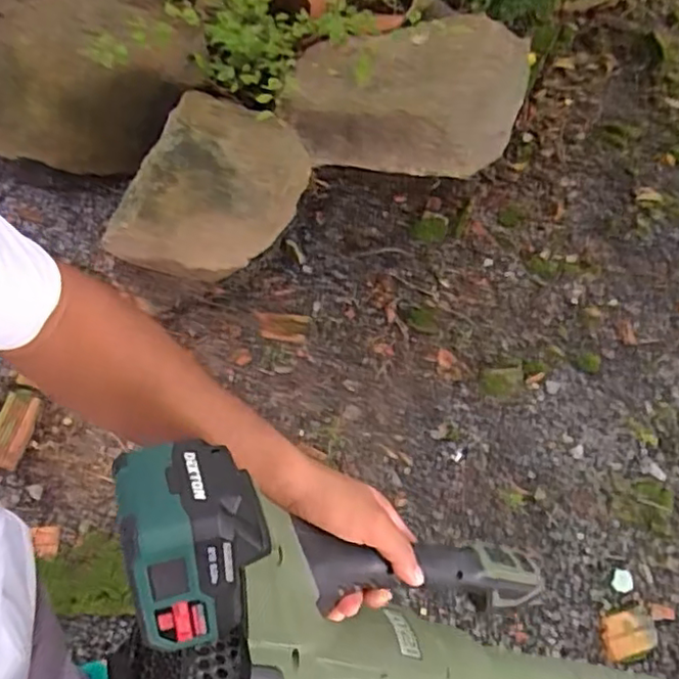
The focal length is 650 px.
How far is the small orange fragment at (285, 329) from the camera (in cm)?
169.7
